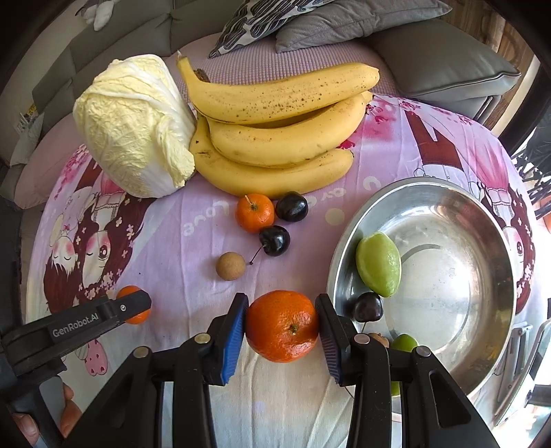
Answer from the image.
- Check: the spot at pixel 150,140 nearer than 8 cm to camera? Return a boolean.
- false
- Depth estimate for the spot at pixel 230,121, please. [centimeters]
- about 15.4 cm
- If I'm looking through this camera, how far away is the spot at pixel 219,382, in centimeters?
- about 6.3 cm
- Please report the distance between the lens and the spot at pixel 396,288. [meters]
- about 0.152 m
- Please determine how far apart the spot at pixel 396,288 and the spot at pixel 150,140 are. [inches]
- about 9.1 in
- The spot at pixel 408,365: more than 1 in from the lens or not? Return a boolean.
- true
